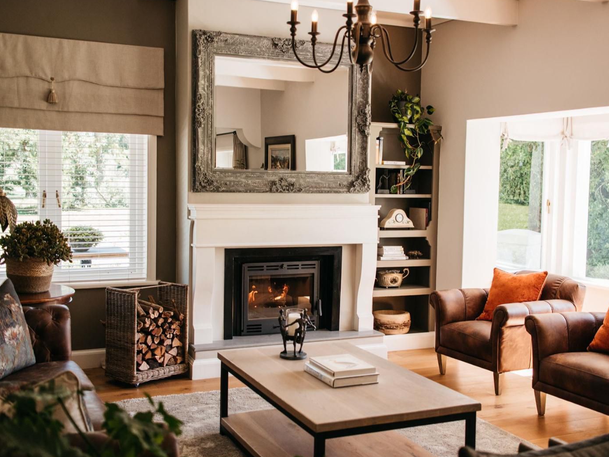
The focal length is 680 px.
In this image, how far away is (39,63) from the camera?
15.9ft

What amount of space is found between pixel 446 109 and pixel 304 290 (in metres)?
2.03

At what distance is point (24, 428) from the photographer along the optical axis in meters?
1.00

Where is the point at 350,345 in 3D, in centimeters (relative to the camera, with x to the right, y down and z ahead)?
(28, 70, 409)

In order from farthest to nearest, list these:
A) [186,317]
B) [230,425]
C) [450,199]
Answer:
[450,199]
[186,317]
[230,425]

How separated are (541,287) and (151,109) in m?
3.19

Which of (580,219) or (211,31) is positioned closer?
(211,31)

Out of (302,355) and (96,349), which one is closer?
(302,355)

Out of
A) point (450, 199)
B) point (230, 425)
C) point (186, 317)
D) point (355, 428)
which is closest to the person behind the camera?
point (355, 428)

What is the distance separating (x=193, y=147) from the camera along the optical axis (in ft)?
16.4

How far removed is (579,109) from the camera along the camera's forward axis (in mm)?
4772

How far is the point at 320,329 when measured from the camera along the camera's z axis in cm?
562

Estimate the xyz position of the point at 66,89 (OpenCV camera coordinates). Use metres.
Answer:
(-1.72, -1.01, 4.95)

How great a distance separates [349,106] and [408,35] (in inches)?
43.6

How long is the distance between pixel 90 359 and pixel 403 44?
3.75 m

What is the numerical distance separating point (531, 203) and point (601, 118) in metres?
1.11

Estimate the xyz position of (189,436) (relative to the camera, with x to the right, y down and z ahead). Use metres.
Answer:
(-0.64, 1.16, 3.82)

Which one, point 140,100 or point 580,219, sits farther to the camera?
point 580,219

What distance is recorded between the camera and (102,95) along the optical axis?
5.06 meters

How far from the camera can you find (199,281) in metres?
5.03

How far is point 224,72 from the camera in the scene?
201 inches

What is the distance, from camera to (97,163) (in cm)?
522

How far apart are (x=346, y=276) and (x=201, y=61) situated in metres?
2.06
